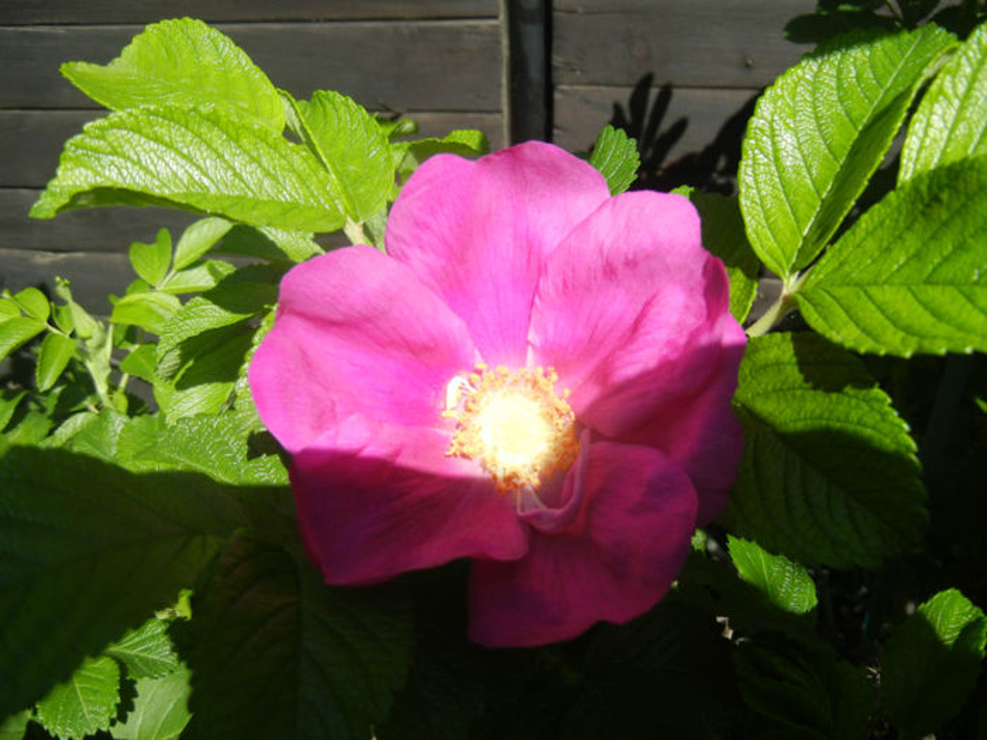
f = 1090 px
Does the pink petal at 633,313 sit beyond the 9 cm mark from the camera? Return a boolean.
true
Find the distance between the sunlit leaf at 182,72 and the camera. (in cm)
21.3 cm
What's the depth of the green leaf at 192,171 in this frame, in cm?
19.2 cm
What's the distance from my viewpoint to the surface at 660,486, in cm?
17.3 cm
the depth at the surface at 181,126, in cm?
19.2 cm
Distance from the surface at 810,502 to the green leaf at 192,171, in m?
0.121 m
